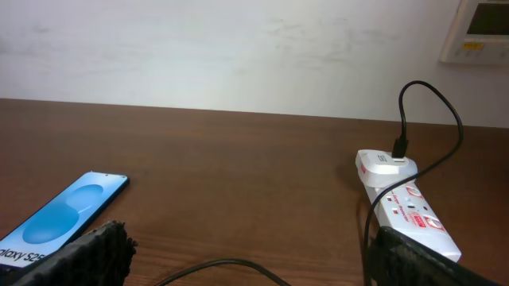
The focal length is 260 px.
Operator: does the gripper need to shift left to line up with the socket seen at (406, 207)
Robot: No
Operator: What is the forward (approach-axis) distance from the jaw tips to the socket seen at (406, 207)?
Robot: 18.3 centimeters
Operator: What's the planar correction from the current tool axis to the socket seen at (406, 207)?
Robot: 18.8 centimeters to the right / 13.4 centimeters down
